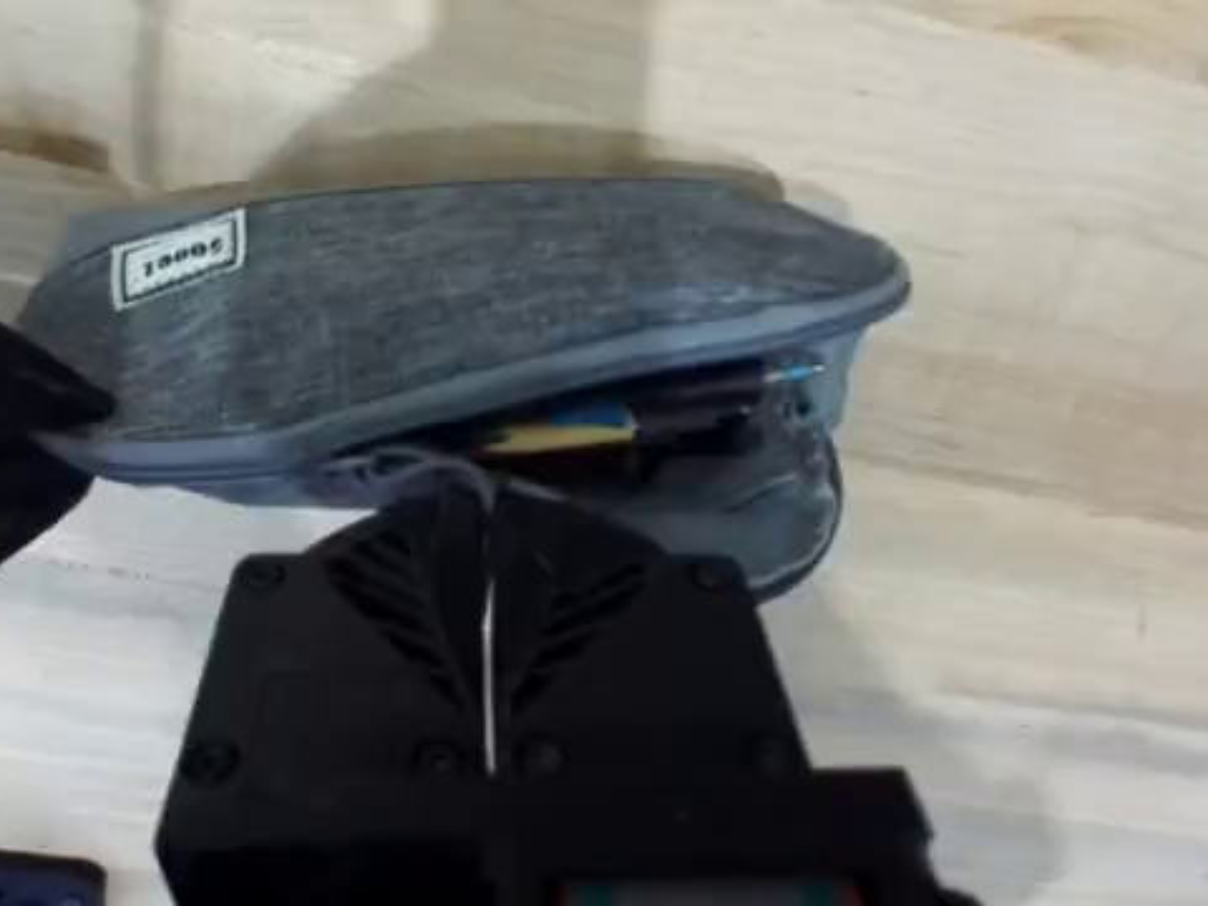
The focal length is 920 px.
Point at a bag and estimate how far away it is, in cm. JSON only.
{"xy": [310, 330], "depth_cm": 21.2}
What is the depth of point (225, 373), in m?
0.21
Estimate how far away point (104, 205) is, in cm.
27.0
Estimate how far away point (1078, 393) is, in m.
0.31
